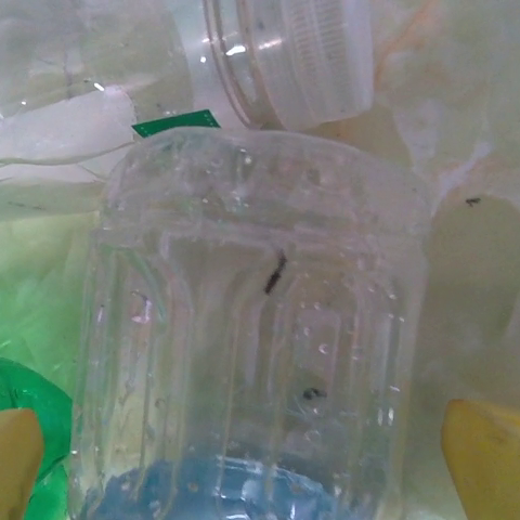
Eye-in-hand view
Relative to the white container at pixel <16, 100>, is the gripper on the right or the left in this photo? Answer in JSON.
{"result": "right"}
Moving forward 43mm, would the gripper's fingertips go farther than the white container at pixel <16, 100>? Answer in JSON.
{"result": true}
